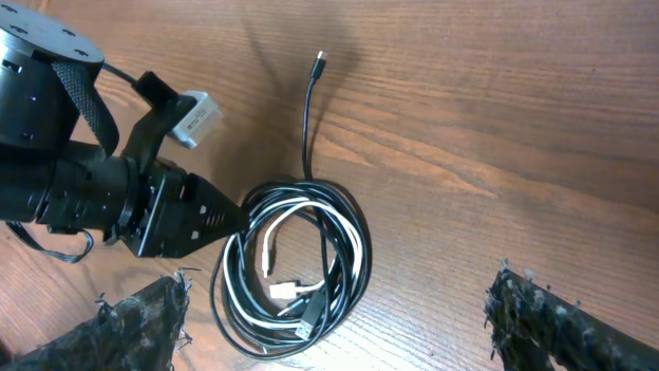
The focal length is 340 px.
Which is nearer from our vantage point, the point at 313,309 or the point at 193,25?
the point at 313,309

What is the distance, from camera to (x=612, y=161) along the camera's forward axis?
24.3cm

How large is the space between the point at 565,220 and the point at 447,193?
0.275ft

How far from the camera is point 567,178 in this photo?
25.2 cm

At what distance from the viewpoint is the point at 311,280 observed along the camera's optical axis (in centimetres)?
31.4

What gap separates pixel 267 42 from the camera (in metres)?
0.42

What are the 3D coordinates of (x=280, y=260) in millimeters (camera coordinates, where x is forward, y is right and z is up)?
(333, -48, -73)

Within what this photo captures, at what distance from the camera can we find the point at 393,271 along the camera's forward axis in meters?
0.29

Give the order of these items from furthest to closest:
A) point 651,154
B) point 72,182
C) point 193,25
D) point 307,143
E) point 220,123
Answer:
1. point 193,25
2. point 220,123
3. point 307,143
4. point 651,154
5. point 72,182

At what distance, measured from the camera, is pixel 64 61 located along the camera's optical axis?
0.602 feet

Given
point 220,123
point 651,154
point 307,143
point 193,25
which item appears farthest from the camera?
point 193,25

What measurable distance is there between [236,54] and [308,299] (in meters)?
0.32

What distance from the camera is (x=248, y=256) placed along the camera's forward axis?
0.35 m

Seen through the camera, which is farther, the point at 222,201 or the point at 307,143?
the point at 307,143

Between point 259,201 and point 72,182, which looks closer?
point 72,182

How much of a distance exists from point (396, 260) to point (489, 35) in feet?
0.71

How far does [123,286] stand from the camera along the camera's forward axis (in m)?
0.41

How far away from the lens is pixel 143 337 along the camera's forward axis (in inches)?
2.92

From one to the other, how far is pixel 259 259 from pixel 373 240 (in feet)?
0.39

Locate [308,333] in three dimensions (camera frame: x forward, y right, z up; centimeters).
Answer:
(28.3, -1.7, -12.2)

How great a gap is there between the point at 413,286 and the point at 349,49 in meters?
0.25

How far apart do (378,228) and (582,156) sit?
16.3 centimetres

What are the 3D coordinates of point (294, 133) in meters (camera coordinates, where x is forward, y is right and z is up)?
(0.367, -0.038, 0.055)
